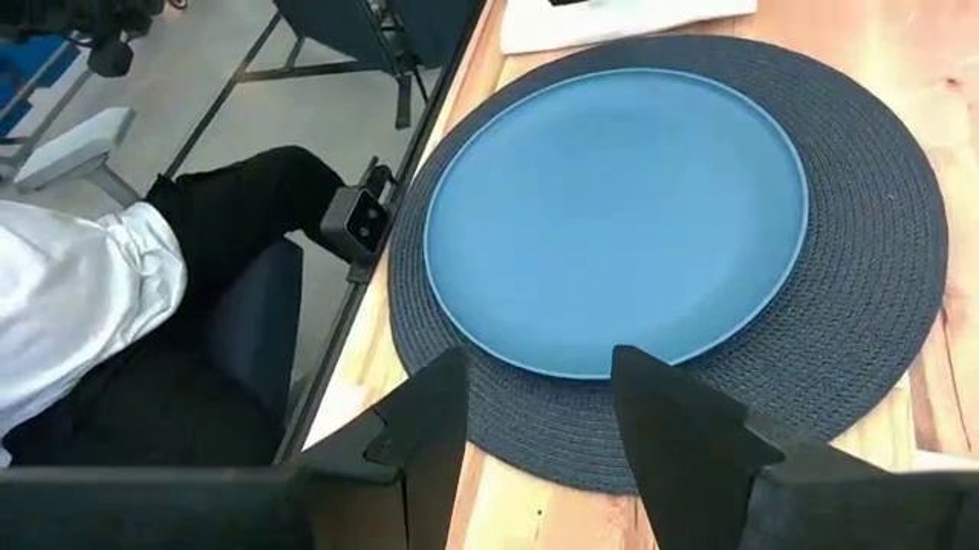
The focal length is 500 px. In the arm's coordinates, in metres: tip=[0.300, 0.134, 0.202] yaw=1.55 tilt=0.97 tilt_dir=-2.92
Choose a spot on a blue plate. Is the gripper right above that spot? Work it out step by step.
Blue plate: at (620, 207)
Where the gripper would land: (634, 502)
Gap right in the picture ≈ 0.019 m (measured parallel to the ground, though from here the point appears left of the landing spot)
Gap up in the picture ≈ 0.200 m
Picture right, in the arm's axes = (cos(yaw), sin(yaw)) = (cos(1.55), sin(1.55)) = (0.021, 1.000)
Picture up, in the arm's axes = (-sin(yaw), cos(yaw)) = (-1.000, 0.021)
Move = gap right × picture right + gap up × picture up = 0.019 × (0.021, 1.000) + 0.200 × (-1.000, 0.021) = (-0.200, 0.023) m
Target = tip + move = (0.300, 0.134) + (-0.200, 0.023) = (0.100, 0.157) m
Length of the move = √((-0.200)² + 0.023²) = 0.201 m
Lined up (within 0.02 m)? 0.201 ≥ 0.02, so no
